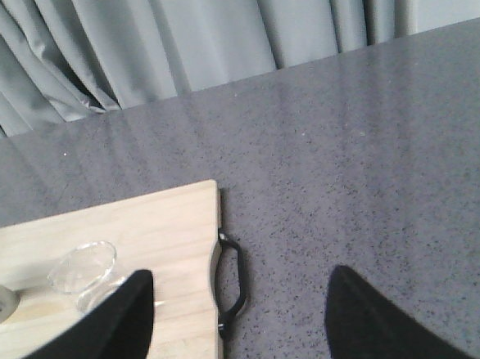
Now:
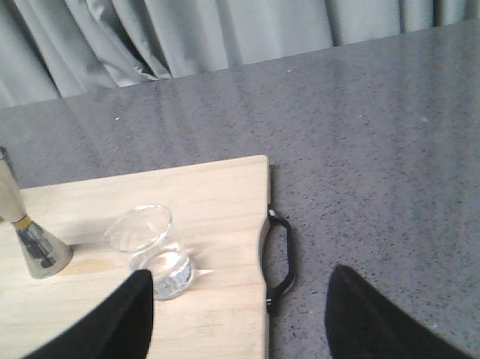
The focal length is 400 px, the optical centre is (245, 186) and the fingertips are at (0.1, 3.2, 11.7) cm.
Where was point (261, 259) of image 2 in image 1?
[213, 284]
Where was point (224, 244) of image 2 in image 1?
[175, 274]
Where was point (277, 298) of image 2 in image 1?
[230, 321]
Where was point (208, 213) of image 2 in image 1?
[158, 243]
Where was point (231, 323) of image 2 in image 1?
[184, 353]
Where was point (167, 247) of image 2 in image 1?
[115, 283]
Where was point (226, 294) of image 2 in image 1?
[178, 324]
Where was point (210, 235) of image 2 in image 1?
[161, 265]
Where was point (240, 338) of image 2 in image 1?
out of view
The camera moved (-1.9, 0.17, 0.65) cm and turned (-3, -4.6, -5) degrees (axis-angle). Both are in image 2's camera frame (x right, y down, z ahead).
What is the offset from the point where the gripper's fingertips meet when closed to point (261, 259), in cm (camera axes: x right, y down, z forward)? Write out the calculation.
Match in image 1: (213, 284)
Lens distortion: small
Corrected for the turn = (213, 284) rotated by (3, 4.6, 5) degrees = (238, 260)
Shift in x = 238 − 261 = -23 px
Pixels from centre = 238 − 245 = -7 px
Depth = (focal length × move right − pixels from centre × move ahead) ÷ shift = (400 × (-1.9) − (-7) × 0.65) ÷ (-23) = (-760 − (-4.55)) ÷ (-23) = -755.45 ÷ (-23) = 32.8 cm
Right of the camera = (x − centre x) × depth ÷ focal length = (261 − 245) × 32.8 ÷ 400 = 1.3 cm
Down from the camera = (y − centre y) × depth ÷ focal length = (259 − 186) × 32.8 ÷ 400 = 6.0 cm
Offset = (right, down, depth) − fingertips = (1.3, 6.0, 32.8) − (0.1, 3.2, 11.7) = (1.2, 2.8, 21.1) cm
Between the fingers? no
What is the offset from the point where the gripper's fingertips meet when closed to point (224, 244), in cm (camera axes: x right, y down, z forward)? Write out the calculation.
Match in image 1: (175, 274)
Lens distortion: small
Corrected for the turn = (175, 274) rotated by (3, 4.6, 5) degrees = (202, 247)
Shift in x = 202 − 224 = -22 px
Pixels from centre = 202 − 245 = -43 px
Depth = (focal length × move right − pixels from centre × move ahead) ÷ shift = (400 × (-1.9) − (-43) × 0.65) ÷ (-22) = (-760 − (-27.95)) ÷ (-22) = -732.05 ÷ (-22) = 33.3 cm
Right of the camera = (x − centre x) × depth ÷ focal length = (224 − 245) × 33.3 ÷ 400 = -1.7 cm
Down from the camera = (y − centre y) × depth ÷ focal length = (244 − 186) × 33.3 ÷ 400 = 4.8 cm
Offset = (right, down, depth) − fingertips = (-1.7, 4.8, 33.3) − (0.1, 3.2, 11.7) = (-1.8, 1.6, 21.6) cm
Between the fingers? no
